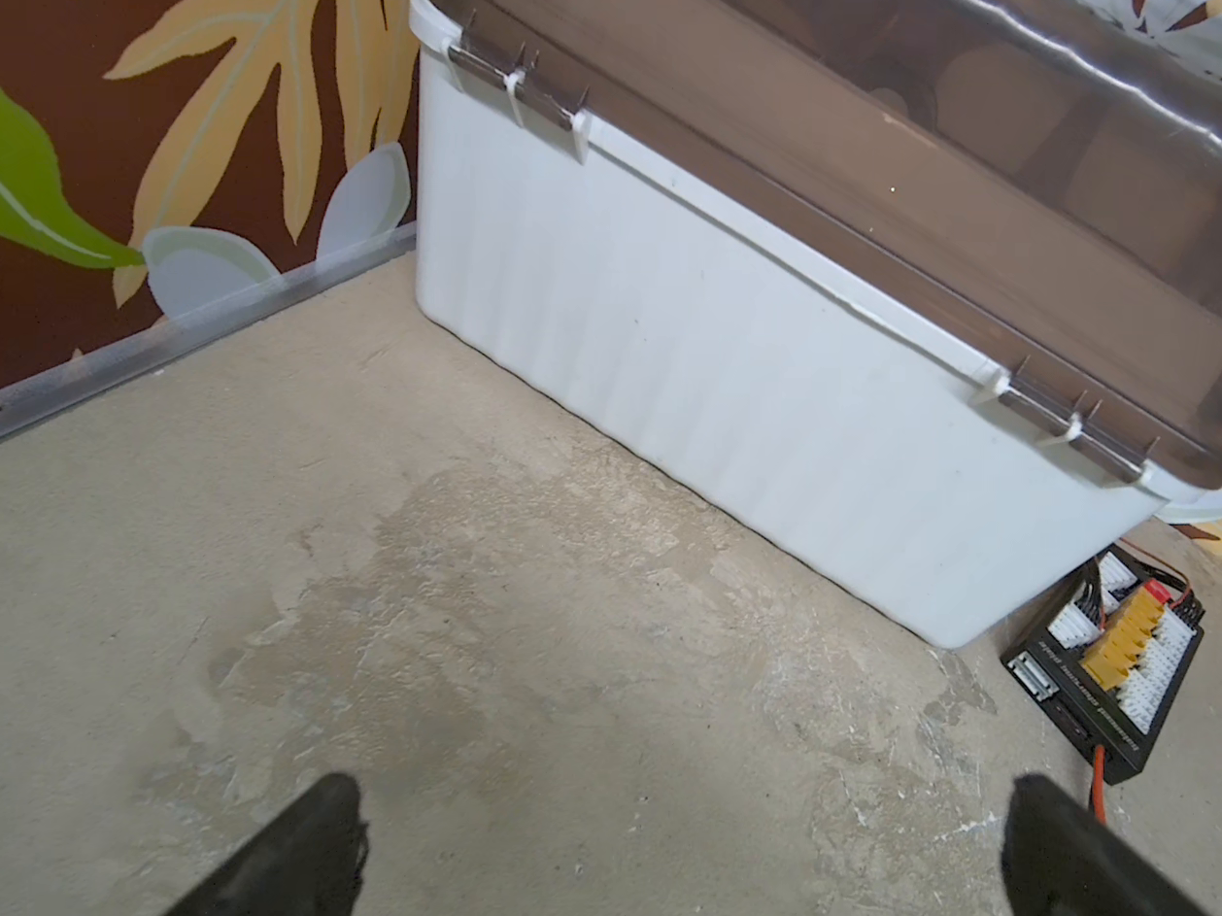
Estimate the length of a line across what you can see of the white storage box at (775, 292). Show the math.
Actual size ≈ 30.1 cm
Endpoints: (422, 60), (1131, 527)
Apparent size = √((1131 − 422)² + (527 − 60)²) = 849 px
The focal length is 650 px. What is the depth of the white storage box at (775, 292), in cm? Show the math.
Depth = focal length × actual size ÷ apparent size = 650 × 30.1 ÷ 849 = 23.0 cm
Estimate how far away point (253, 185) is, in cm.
32.2
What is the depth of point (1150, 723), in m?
0.315
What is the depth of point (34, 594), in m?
0.195
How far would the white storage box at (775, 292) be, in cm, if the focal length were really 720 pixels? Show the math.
Depth = focal length × actual size ÷ apparent size = 720 × 30.1 ÷ 849 = 25.5 cm
